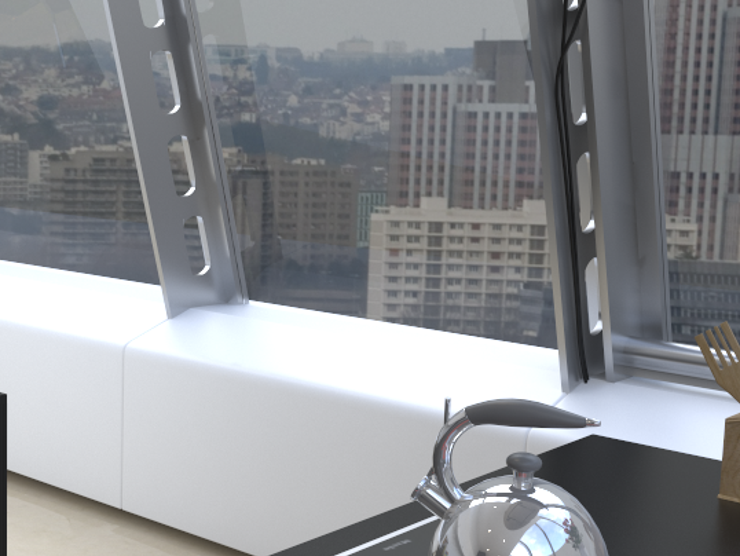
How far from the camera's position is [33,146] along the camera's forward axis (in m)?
4.87

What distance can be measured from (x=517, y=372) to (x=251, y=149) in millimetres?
1262

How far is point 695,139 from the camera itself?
320 centimetres

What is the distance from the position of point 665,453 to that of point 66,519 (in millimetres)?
2613

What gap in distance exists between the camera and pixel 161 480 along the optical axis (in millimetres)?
4026

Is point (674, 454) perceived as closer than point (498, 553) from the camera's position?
No

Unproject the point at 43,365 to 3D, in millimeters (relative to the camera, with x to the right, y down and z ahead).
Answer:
(-1190, 319, 4360)

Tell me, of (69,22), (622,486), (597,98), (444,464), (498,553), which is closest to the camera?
(498,553)

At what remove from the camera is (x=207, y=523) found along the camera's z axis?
3.91 m

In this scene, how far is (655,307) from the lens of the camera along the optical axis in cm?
342

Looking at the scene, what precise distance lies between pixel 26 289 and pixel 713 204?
271 centimetres

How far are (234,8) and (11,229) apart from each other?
5.83 feet

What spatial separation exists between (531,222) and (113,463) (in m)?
1.68

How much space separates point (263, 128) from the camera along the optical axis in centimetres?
407

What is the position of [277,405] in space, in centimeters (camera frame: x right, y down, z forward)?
(-28, 39, 369)

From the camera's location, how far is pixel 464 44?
3.50 meters

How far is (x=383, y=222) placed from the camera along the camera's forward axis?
154 inches

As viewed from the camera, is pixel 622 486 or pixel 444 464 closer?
pixel 444 464

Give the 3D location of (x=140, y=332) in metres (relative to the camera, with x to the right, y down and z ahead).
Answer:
(-0.79, 0.19, 4.17)

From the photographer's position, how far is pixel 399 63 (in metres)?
3.65

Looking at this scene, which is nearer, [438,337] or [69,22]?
[438,337]

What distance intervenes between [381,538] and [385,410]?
1802mm

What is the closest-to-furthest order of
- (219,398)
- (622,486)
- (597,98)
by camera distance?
(622,486)
(597,98)
(219,398)
